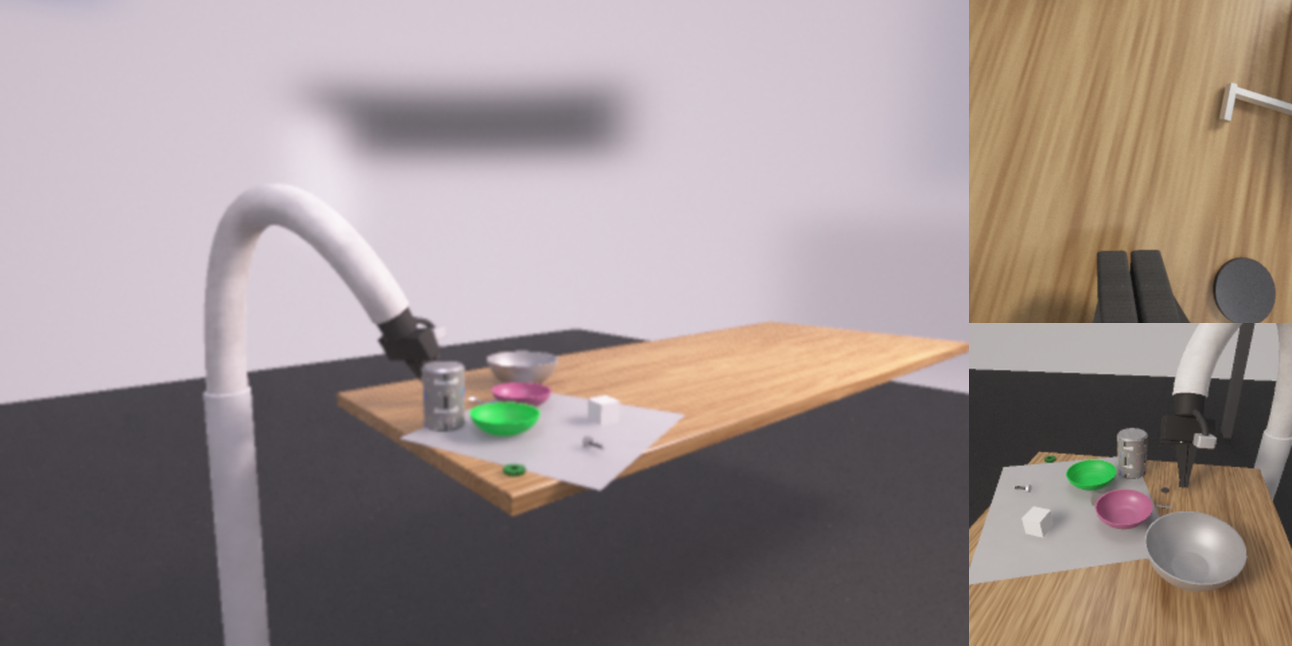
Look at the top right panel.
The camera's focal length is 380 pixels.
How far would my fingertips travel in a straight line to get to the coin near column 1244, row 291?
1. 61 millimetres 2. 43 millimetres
2. 43 millimetres

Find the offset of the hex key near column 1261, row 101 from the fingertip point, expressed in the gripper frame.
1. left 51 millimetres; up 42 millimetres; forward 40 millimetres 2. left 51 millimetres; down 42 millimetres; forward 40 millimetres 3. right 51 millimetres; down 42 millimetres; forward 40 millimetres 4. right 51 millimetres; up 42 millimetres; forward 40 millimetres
4. right 51 millimetres; up 42 millimetres; forward 40 millimetres

